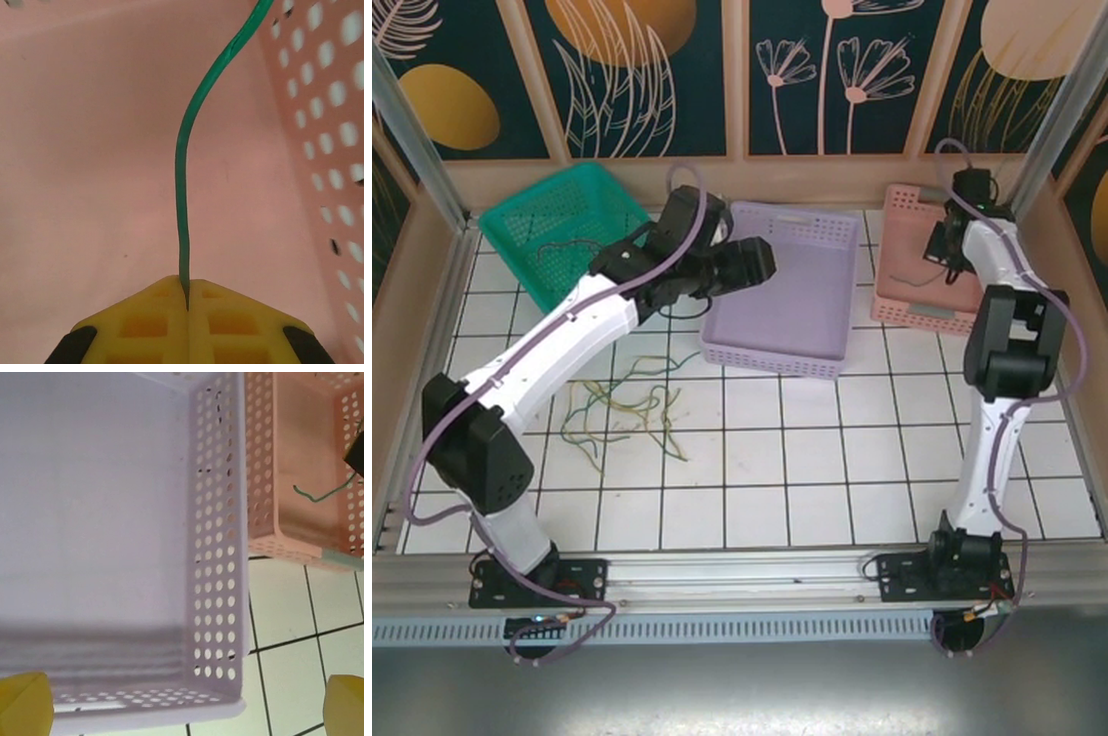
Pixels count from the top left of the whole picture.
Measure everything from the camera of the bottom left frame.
[request] How far apart are the fingertips and the purple basket @ x=215, y=502 (cm)?
[reply] 29.8 centimetres
